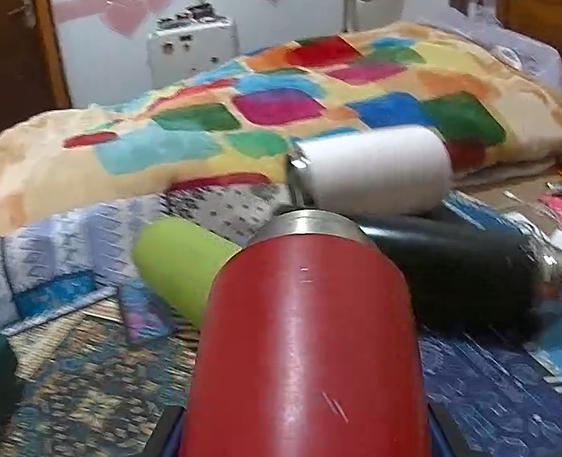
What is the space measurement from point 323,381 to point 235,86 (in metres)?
0.894

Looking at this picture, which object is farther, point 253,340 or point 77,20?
point 77,20

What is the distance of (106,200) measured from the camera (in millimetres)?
553

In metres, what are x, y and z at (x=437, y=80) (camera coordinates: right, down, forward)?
(0.341, -0.341, 0.934)

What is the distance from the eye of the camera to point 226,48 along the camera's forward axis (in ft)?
5.702

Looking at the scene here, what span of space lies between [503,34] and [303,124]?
87.0 centimetres

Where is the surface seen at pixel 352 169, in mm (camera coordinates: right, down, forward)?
(57, -49, 365)

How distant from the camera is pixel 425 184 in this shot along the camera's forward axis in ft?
1.252

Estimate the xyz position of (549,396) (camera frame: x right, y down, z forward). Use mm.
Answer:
(164, 97, 225)

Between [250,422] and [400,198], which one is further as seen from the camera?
[400,198]

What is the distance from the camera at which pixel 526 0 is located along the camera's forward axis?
123.9cm

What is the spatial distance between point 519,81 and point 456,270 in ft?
3.100

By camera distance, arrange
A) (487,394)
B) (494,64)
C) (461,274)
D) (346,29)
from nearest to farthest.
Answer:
1. (487,394)
2. (461,274)
3. (494,64)
4. (346,29)

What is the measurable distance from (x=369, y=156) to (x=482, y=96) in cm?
68.8

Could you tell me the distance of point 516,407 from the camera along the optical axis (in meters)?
0.223

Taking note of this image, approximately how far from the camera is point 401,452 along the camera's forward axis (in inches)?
3.10

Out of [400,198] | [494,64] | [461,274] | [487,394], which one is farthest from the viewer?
[494,64]

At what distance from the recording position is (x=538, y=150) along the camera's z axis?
0.869 meters

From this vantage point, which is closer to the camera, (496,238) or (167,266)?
(496,238)

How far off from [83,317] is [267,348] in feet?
1.005

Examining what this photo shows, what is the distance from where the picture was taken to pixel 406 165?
0.374 m

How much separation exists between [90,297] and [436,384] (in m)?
0.294

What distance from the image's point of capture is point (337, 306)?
10.2 cm
